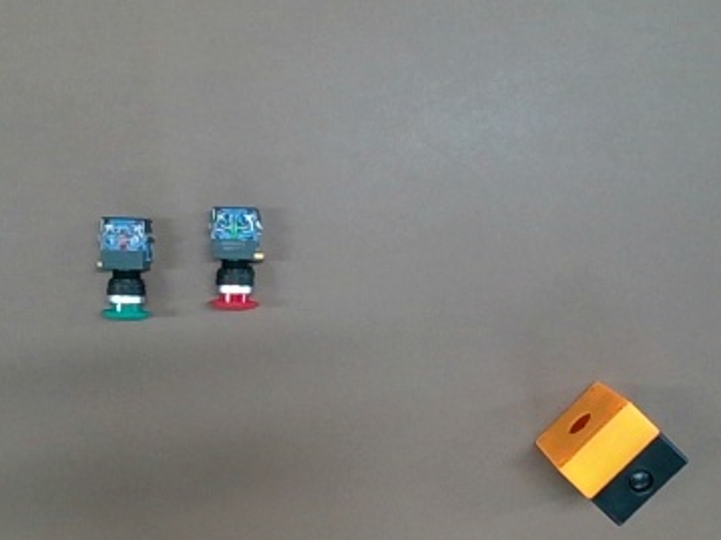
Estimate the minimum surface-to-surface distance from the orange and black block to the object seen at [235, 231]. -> 25 cm.
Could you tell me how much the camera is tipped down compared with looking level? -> 86°.
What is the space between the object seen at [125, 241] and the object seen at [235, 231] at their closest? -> 5 cm.
